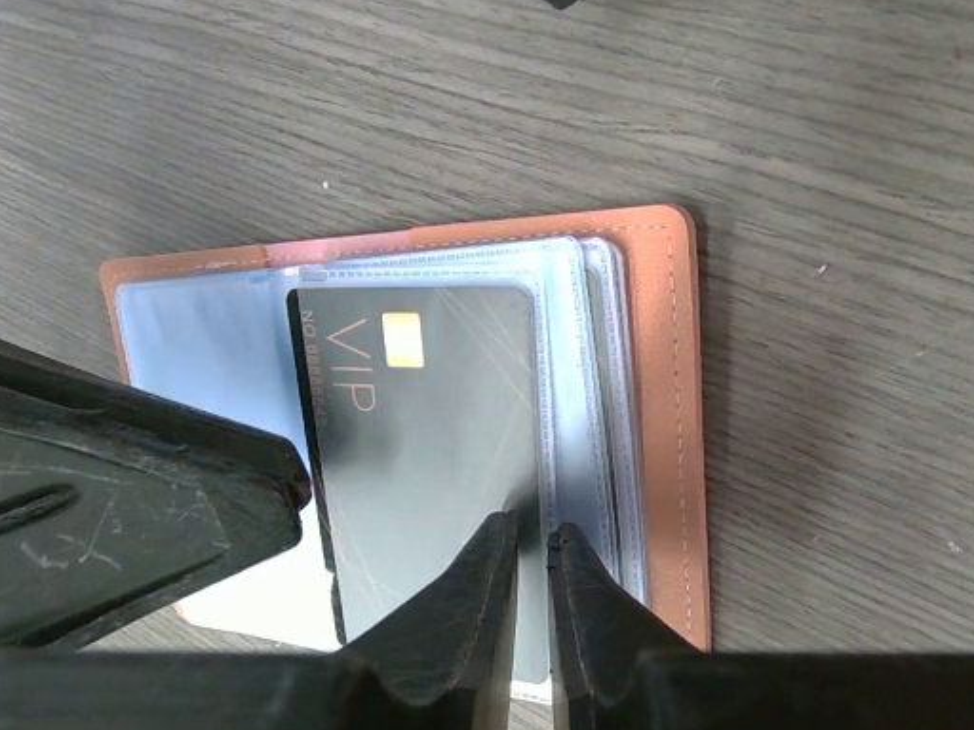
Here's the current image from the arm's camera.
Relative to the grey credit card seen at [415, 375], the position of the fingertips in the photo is lower.
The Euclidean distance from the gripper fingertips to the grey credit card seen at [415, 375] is 39 mm.
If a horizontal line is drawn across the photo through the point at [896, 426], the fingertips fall below it.
